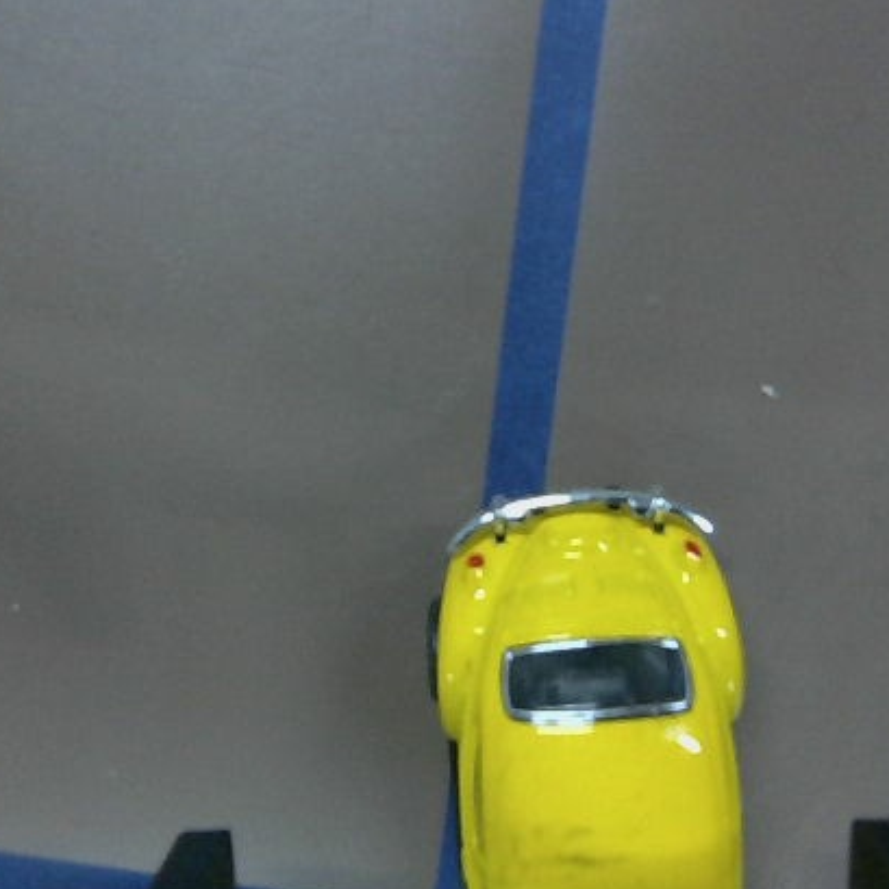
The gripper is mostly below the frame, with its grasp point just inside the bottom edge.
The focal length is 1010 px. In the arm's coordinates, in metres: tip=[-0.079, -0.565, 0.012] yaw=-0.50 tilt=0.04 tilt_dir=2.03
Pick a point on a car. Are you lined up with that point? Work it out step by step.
Car: pixel (583, 640)
Going straight down, the gripper lands at: (535, 846)
Offset right in the image ≈ 0.006 m
Offset up in the image ≈ 0.036 m
Image right, in the arm's axes = (cos(yaw), sin(yaw)) = (cos(-0.50), sin(-0.50)) = (0.878, -0.479)
Image up, in the arm's axes = (-sin(yaw), cos(yaw)) = (0.479, 0.878)
Move = offset right × image right + offset up × image up = 0.006 × (0.878, -0.479) + 0.036 × (0.479, 0.878) = (0.023, 0.029) m
Goal = tip + move = (-0.079, -0.565) + (0.023, 0.029) = (-0.056, -0.536) m
Length of the move = √(0.023² + 0.029²) = 0.037 m
Lined up (within 0.02 m)? 0.037 ≥ 0.02, so no
